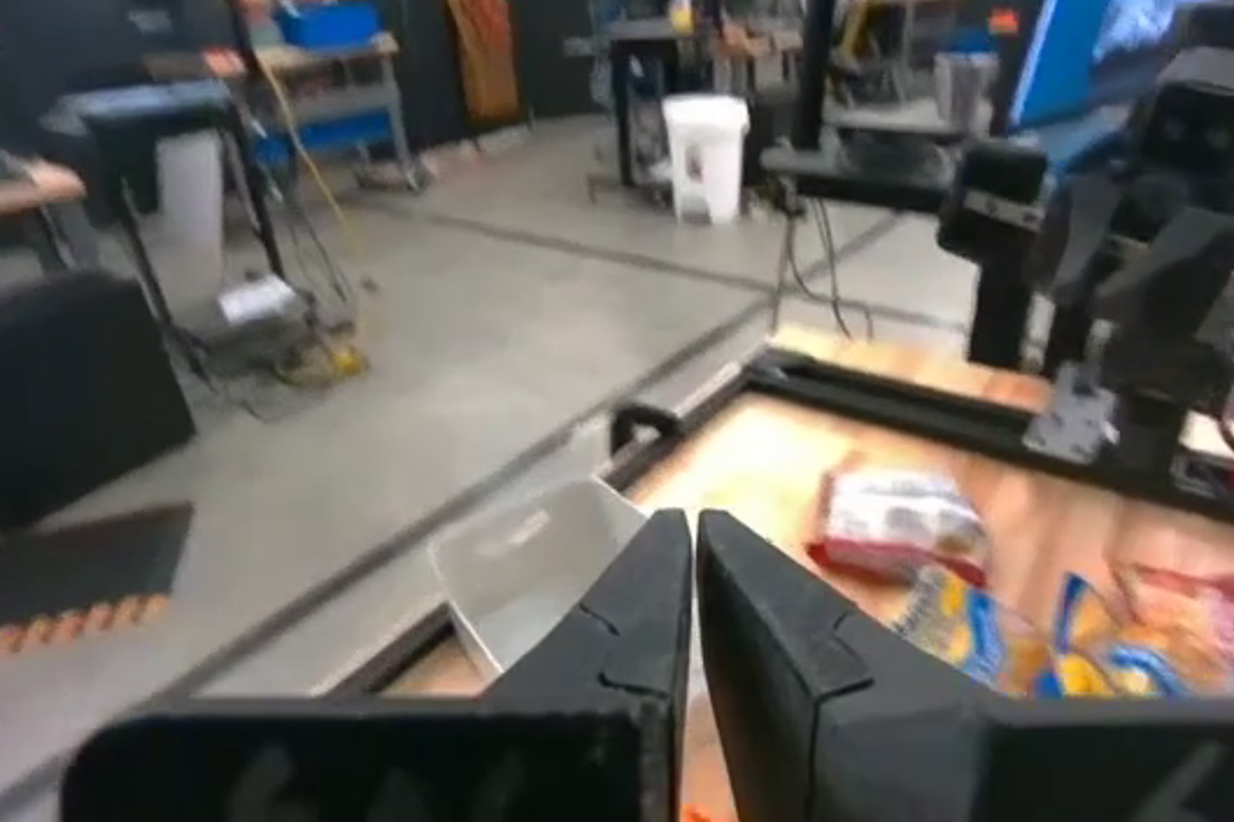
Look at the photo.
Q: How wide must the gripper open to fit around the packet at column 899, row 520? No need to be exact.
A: About 12 centimetres
